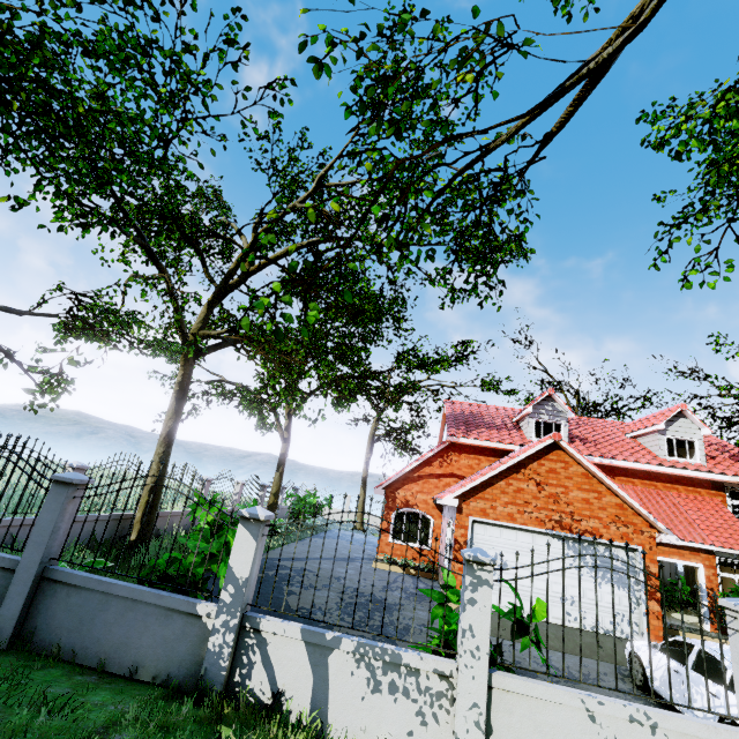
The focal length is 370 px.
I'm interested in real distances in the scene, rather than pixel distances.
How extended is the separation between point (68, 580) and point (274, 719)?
373 centimetres

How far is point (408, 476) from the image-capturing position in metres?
18.5

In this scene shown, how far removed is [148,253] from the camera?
31.1 feet

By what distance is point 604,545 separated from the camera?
455 inches

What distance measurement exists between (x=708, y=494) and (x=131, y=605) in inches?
873

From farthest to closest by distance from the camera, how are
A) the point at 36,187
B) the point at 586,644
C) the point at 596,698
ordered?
the point at 586,644 > the point at 596,698 > the point at 36,187

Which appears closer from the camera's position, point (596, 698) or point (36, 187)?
point (36, 187)

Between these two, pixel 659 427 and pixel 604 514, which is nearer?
pixel 604 514

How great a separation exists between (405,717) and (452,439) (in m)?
14.2

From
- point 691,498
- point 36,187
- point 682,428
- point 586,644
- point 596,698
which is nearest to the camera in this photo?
point 36,187

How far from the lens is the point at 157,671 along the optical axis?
200 inches

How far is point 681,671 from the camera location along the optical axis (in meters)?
7.00

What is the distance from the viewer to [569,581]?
1135 cm

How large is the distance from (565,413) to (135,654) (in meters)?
18.9

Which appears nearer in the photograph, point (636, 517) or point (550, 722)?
point (550, 722)

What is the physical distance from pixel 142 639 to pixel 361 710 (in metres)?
3.20

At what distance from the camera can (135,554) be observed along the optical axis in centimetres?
1034

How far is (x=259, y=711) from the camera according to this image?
461 centimetres

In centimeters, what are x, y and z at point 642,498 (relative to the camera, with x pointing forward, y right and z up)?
(1645, 1216, -573)

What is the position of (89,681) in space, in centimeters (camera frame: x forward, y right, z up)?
(479, -363, -405)

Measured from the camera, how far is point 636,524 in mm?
11547

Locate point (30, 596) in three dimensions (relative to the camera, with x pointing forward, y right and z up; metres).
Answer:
(5.54, -5.08, -3.40)

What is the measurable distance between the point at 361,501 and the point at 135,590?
26778 millimetres
